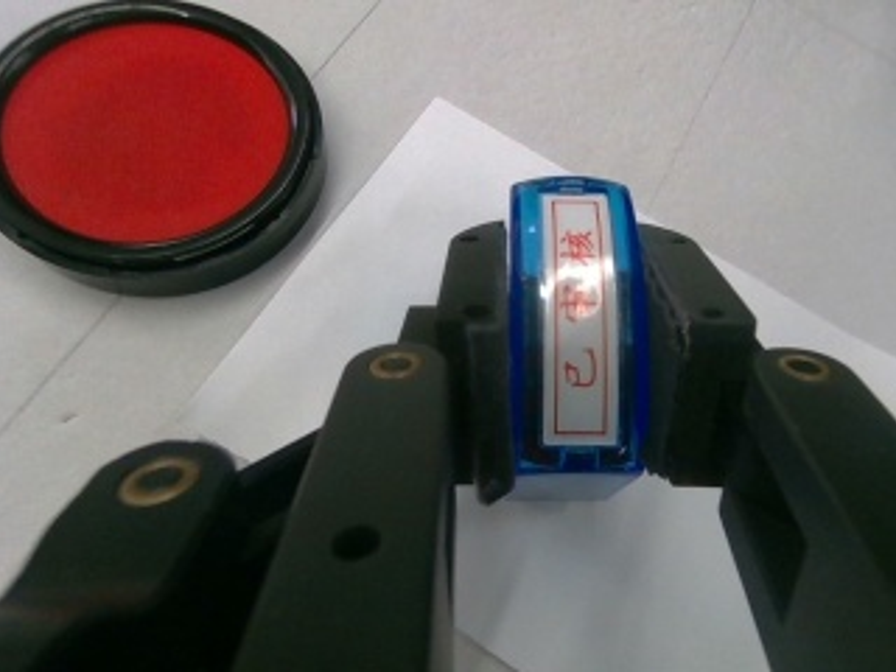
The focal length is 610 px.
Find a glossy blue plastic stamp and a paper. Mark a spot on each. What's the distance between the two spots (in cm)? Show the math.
Glossy blue plastic stamp: at (578, 287), depth ≈ 9.8 cm
Paper: at (597, 581), depth ≈ 12.6 cm
Difference in the image plane ≈ 5.9 cm
Depth difference = 12.6 - 9.8 = 2.8 cm
Distance = sqrt(difference in the image plane^2 + depth difference^2) = sqrt(5.9^2 + 2.8^2) = 6.5 cm
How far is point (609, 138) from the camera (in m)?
0.164
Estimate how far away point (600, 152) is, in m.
0.162
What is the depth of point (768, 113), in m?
0.178
